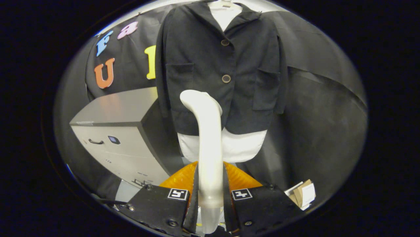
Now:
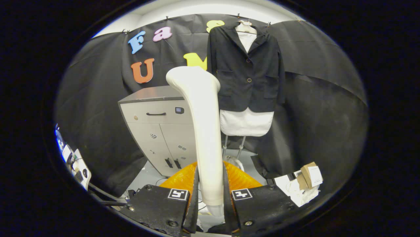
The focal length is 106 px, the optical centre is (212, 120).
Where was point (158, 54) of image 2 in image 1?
[119, 53]
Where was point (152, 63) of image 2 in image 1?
[112, 63]
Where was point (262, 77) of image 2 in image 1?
[251, 72]
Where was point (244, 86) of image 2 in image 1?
[217, 90]
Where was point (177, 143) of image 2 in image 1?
[136, 170]
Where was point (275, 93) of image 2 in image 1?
[272, 100]
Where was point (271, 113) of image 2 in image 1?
[263, 132]
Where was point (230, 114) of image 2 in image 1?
[193, 139]
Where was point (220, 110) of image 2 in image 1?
[178, 133]
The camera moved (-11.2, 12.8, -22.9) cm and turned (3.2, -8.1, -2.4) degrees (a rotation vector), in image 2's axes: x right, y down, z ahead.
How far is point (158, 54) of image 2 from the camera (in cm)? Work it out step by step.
In image 1: (119, 53)
Lens distortion: too large to triangulate
Depth by eye ≈ 71.8 cm
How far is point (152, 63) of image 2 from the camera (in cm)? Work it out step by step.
In image 1: (112, 63)
Lens distortion: too large to triangulate
Depth by eye ≈ 75.5 cm
